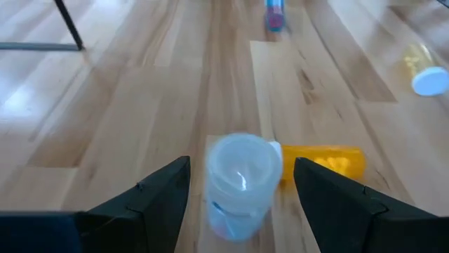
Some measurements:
- To line the white-capped pale yellow bottle located at x=429, y=76 up horizontally with the bluish bottle located at x=275, y=17 in the image, which way should it not slide, right or left?
- Right.
- Relative to the gripper in the camera image, which side does the bluish bottle located at x=275, y=17 leave unoccupied, right or left?
- Left.
- Of left or right, which half of the picture lacks the white-capped pale yellow bottle located at x=429, y=76?
- Left.
